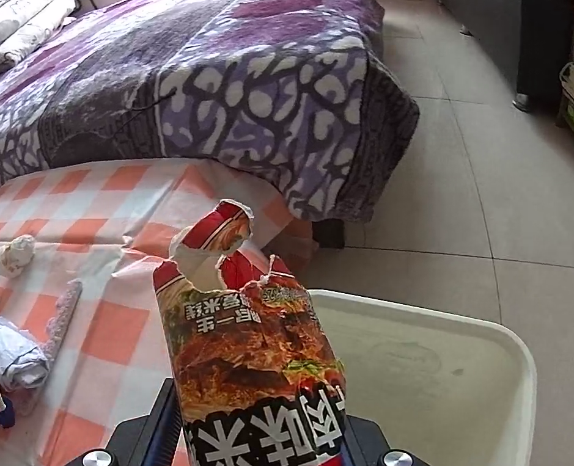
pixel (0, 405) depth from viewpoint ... 14cm
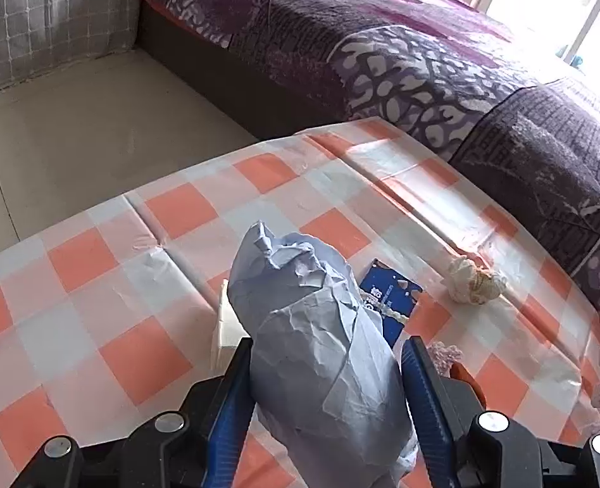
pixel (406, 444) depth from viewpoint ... 10cm
